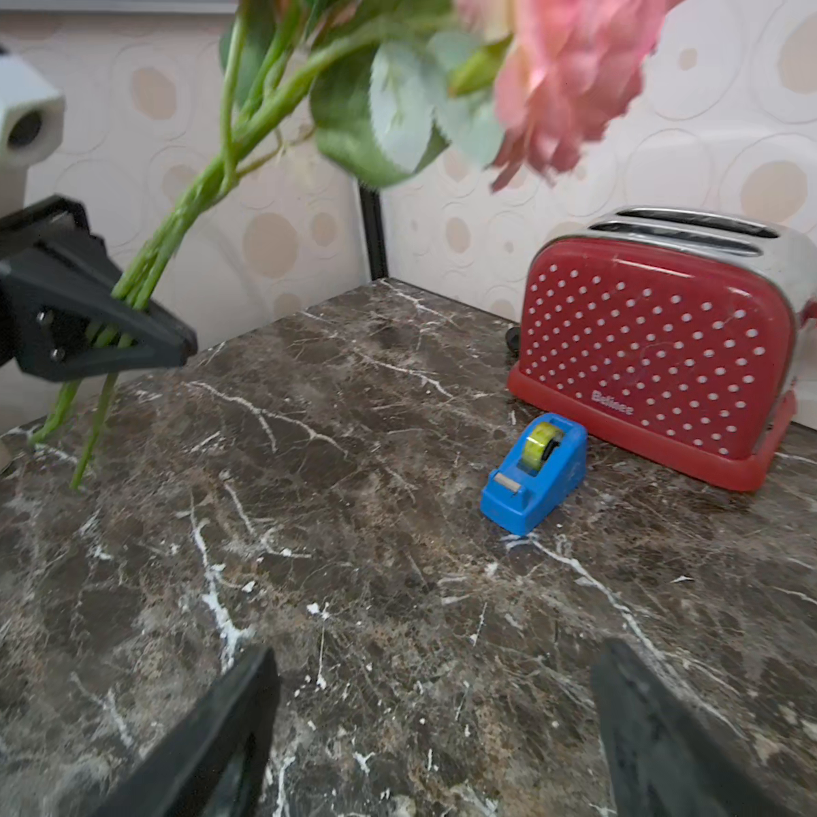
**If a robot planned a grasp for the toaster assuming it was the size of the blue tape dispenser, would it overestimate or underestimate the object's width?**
underestimate

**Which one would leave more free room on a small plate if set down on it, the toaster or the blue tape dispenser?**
the blue tape dispenser

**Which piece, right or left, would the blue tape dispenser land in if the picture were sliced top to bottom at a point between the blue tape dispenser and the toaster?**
left

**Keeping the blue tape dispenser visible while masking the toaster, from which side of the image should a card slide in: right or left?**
right

